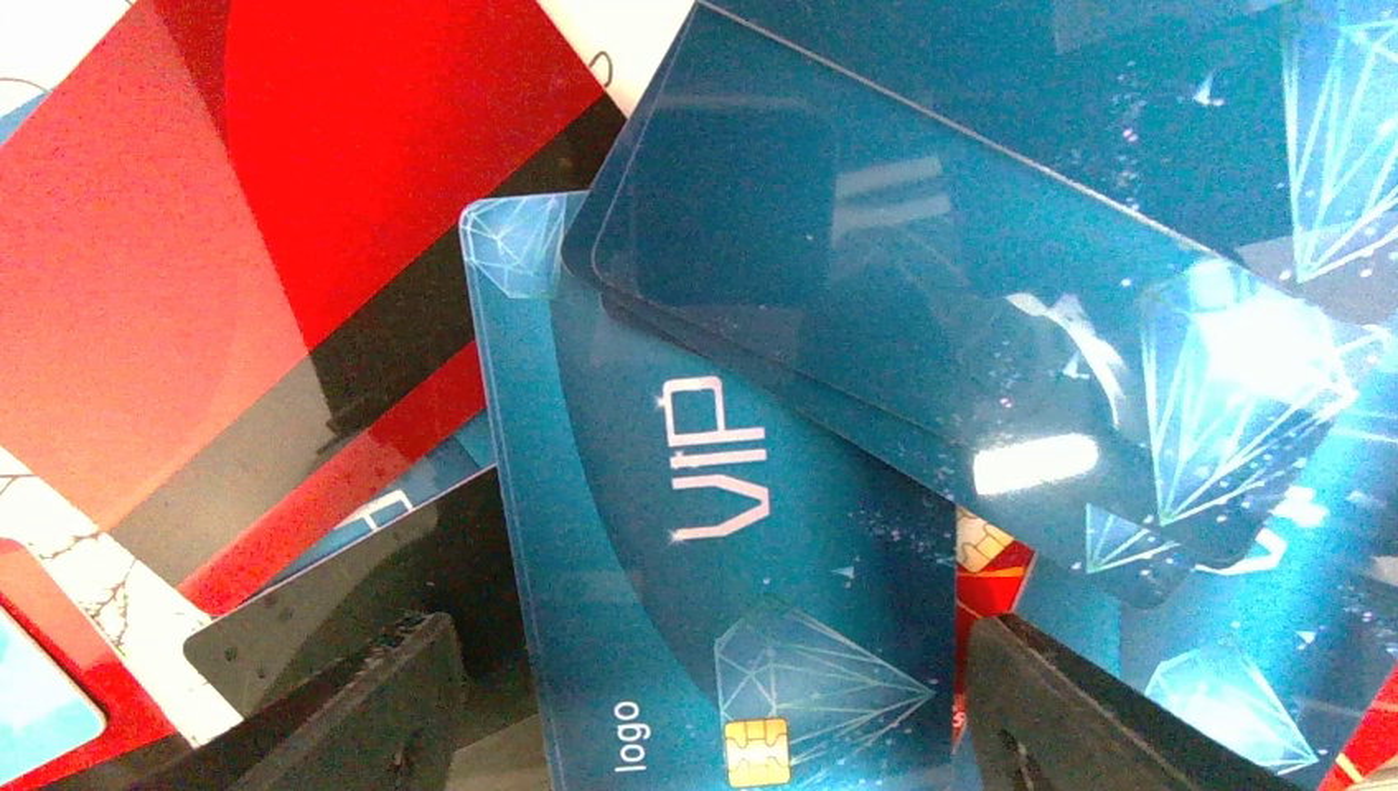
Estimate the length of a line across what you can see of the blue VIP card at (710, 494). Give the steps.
Actual size ≈ 4.7 cm
Edge pixels: (511, 526), (887, 466)
Apparent size = sqrt((887 - 511)^2 + (526 - 466)^2) = 381 px
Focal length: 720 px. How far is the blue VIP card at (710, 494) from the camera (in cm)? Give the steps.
Distance from the camera = focal length * actual size / apparent size = 720 * 4.7 / 381 = 8.9 cm
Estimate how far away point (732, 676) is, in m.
0.094
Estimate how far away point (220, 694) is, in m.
0.100
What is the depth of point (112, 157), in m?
0.077
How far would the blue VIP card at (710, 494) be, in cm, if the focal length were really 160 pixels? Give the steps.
Distance from the camera = focal length * actual size / apparent size = 160 * 4.7 / 381 = 2.0 cm
